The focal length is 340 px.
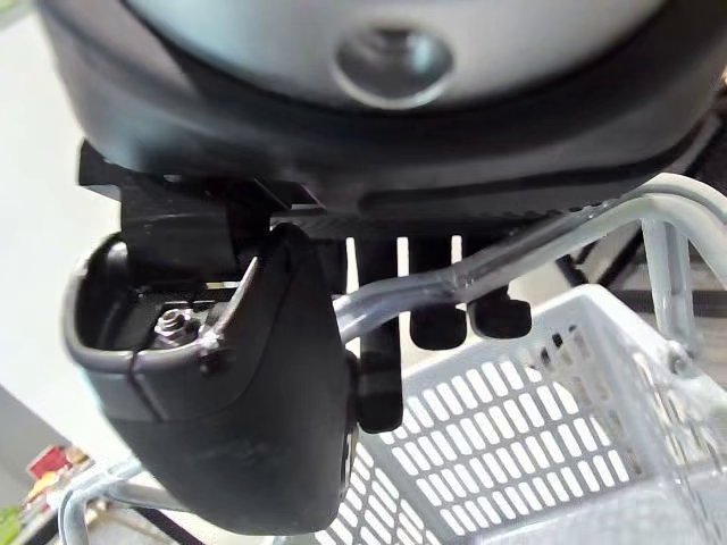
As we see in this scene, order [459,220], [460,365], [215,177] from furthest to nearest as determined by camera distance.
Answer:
[460,365]
[459,220]
[215,177]

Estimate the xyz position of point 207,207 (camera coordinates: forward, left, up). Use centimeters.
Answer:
(5.9, 2.8, 1.2)

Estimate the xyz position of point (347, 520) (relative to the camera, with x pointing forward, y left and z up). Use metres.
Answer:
(0.284, 0.019, -0.201)

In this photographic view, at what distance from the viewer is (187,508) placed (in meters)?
0.072

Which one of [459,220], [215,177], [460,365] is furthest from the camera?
[460,365]

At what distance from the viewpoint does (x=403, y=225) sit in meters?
0.090

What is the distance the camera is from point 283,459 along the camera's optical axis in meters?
0.069

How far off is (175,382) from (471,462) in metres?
0.315

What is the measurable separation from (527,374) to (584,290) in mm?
83

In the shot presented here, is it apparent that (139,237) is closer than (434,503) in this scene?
Yes

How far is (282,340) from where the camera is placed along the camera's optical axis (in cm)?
6.5

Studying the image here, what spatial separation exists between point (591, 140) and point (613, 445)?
0.326 metres

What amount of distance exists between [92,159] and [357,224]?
55mm

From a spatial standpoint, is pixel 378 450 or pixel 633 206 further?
pixel 378 450

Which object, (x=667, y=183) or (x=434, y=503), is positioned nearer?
(x=667, y=183)

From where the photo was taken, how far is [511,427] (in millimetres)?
289

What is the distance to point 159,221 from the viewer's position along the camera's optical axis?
60 millimetres

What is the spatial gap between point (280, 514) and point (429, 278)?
0.072 m

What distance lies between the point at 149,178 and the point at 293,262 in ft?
0.096

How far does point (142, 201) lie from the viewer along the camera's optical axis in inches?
2.41

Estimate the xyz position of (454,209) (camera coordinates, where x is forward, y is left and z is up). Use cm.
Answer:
(6.1, -1.5, 1.2)

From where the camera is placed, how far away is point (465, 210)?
62 millimetres

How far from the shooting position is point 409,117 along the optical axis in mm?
48
